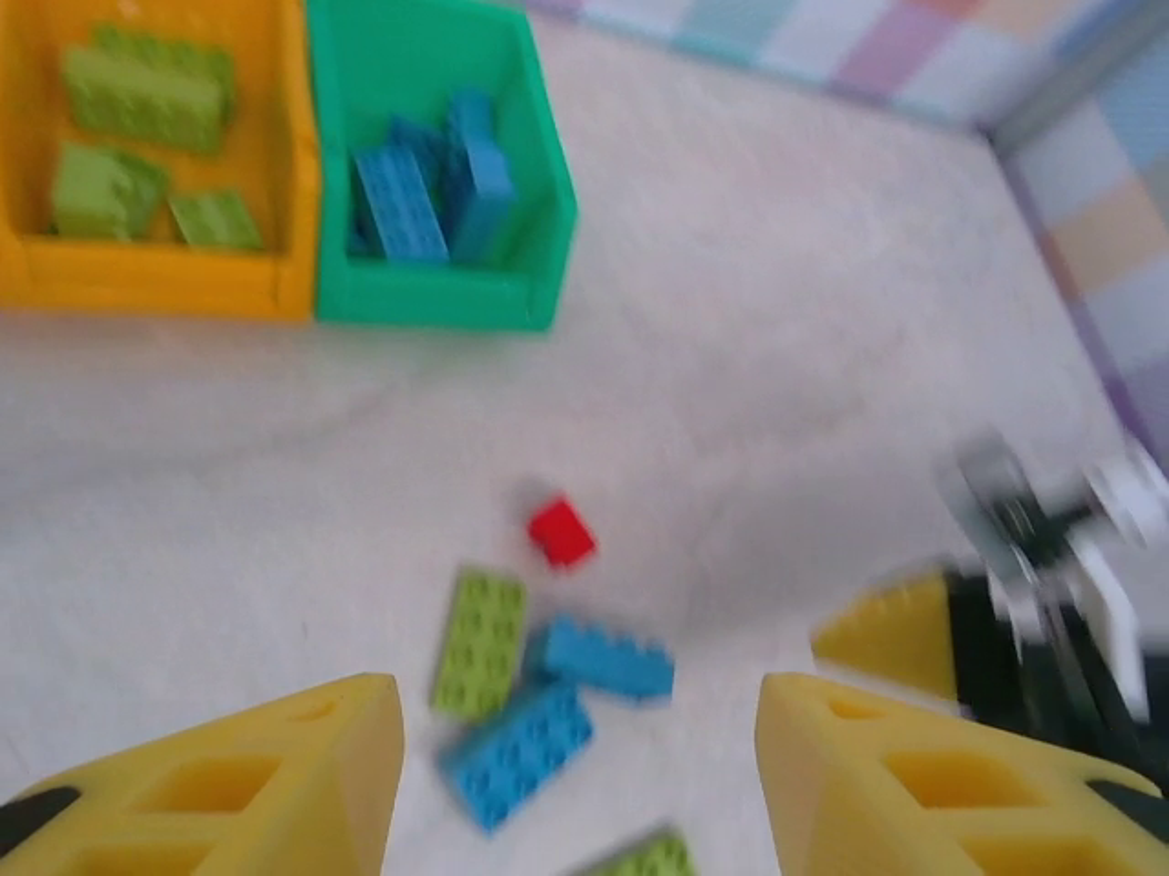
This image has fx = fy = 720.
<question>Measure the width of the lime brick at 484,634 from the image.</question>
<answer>I'd put it at 0.033 m.</answer>
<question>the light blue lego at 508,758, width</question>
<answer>roughly 0.034 m</answer>
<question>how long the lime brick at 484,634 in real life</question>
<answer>Maybe 0.065 m.</answer>
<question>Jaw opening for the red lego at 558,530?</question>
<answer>0.024 m or so.</answer>
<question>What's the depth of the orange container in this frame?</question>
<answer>Depth: 0.277 m.</answer>
